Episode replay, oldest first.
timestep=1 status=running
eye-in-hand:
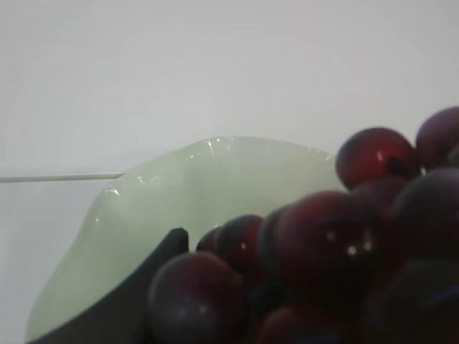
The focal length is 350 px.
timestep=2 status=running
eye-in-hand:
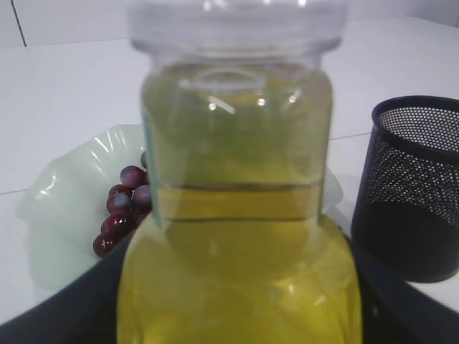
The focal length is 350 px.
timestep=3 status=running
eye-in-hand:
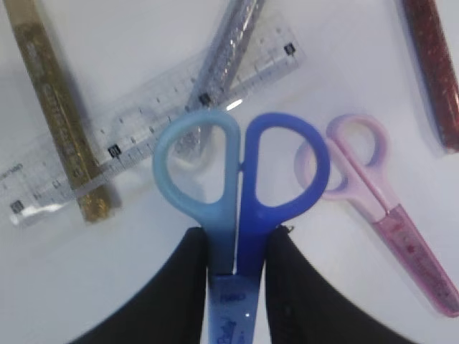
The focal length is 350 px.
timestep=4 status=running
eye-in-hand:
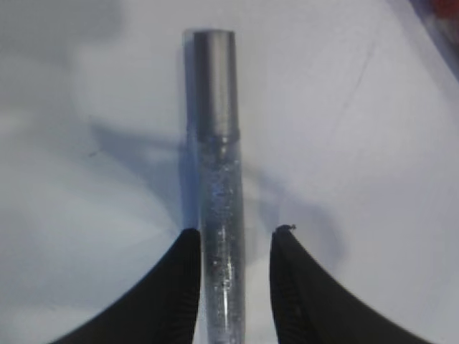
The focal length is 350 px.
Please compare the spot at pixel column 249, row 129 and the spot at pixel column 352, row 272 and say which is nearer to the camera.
the spot at pixel column 249, row 129
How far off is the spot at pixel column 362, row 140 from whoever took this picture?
12.0 centimetres
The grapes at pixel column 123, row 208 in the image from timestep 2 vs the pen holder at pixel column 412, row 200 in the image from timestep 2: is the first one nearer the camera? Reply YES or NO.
NO
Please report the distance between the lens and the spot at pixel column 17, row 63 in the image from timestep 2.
71.0 centimetres
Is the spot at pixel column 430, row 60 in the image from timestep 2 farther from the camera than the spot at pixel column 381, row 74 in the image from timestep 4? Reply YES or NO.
YES
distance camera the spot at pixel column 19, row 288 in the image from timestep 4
12.8 centimetres
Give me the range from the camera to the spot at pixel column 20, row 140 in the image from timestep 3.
17.5 centimetres
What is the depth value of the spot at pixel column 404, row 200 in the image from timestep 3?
19.6 centimetres
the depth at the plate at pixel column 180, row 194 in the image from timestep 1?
22.3 centimetres
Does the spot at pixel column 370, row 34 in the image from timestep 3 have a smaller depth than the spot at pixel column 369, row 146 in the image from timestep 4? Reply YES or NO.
NO
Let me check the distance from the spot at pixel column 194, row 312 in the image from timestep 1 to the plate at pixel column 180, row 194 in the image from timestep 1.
15.3 centimetres
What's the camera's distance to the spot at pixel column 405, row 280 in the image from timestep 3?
19.4 centimetres
